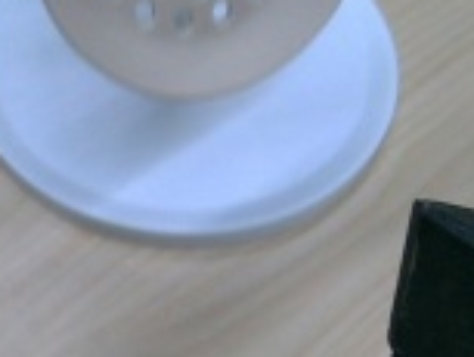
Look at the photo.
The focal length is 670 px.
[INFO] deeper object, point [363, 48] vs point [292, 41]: point [363, 48]
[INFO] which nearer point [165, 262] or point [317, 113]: point [165, 262]
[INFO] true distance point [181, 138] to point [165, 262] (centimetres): 6
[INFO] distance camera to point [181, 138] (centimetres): 31
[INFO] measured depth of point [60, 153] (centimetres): 30
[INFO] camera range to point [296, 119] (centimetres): 33
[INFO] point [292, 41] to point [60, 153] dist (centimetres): 12
